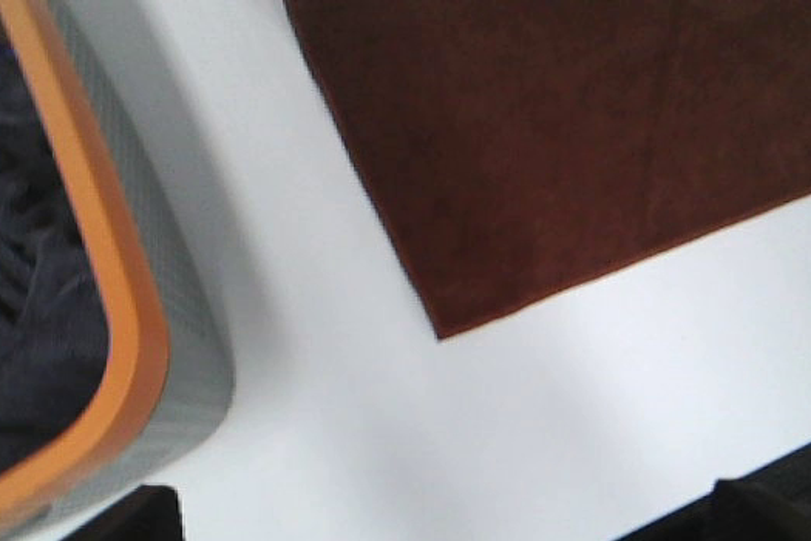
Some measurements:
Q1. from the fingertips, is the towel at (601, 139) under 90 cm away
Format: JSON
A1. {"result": true}

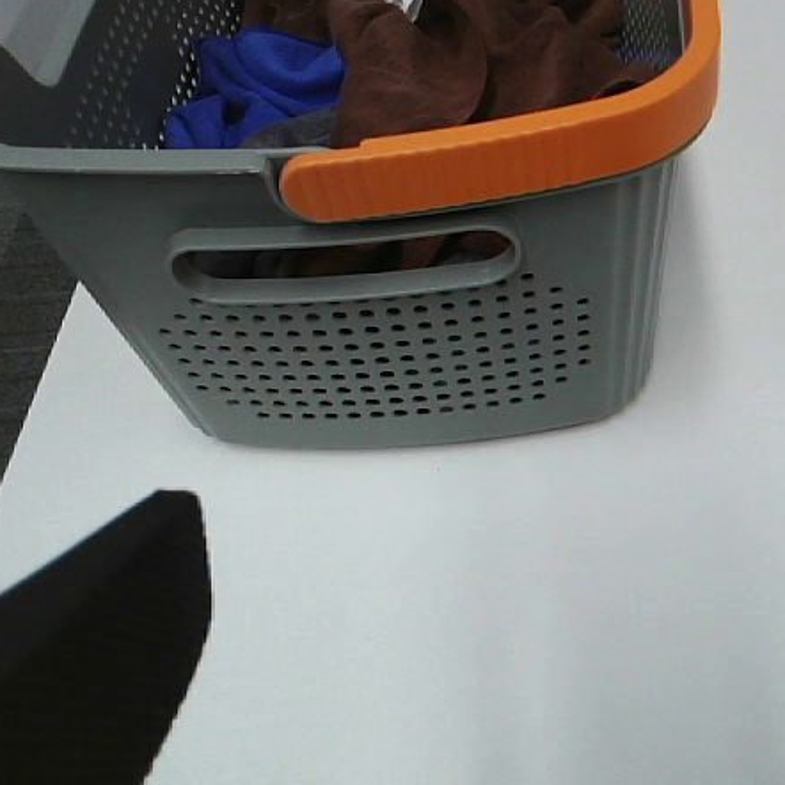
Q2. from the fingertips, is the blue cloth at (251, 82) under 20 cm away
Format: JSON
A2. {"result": false}

